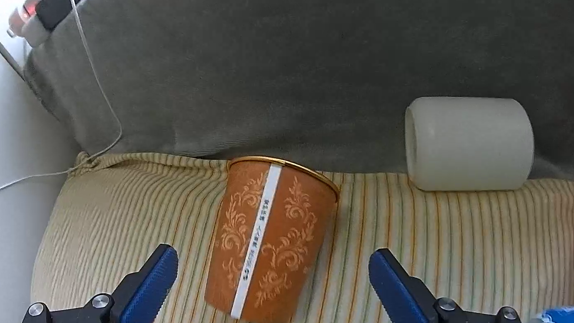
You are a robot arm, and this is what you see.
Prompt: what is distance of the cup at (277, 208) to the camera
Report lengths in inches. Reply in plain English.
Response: From where the picture was taken, the cup at (277, 208) is about 5.0 inches away.

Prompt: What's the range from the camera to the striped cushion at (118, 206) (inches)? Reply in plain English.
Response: The camera sees the striped cushion at (118, 206) at a depth of 10.3 inches.

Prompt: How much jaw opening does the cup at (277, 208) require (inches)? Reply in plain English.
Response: A gripper closing on the cup at (277, 208) needs an opening of about 2.3 inches.

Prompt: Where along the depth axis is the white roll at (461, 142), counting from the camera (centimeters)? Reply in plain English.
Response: The white roll at (461, 142) is at a depth of 13.4 centimeters.

